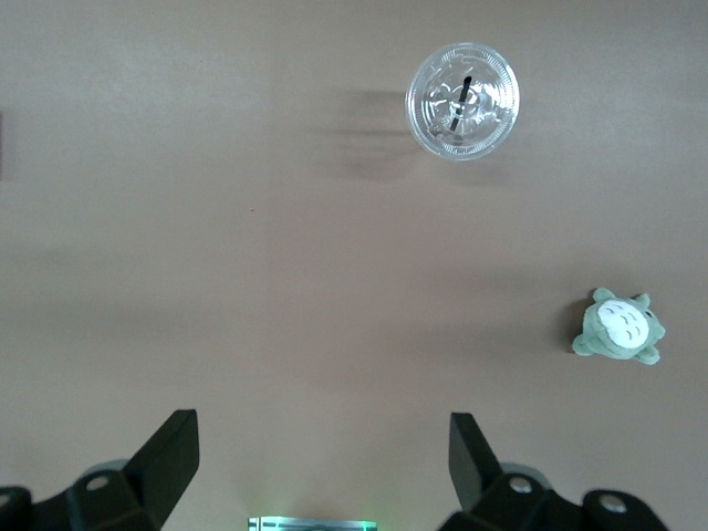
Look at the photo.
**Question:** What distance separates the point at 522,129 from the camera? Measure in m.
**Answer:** 0.517 m.

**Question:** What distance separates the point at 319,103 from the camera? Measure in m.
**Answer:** 0.506 m.

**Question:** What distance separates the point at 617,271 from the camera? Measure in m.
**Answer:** 0.563 m.

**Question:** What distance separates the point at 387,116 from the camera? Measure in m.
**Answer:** 0.511 m.

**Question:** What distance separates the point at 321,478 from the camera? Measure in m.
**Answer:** 0.633 m.

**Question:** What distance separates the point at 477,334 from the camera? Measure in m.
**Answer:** 0.581 m.

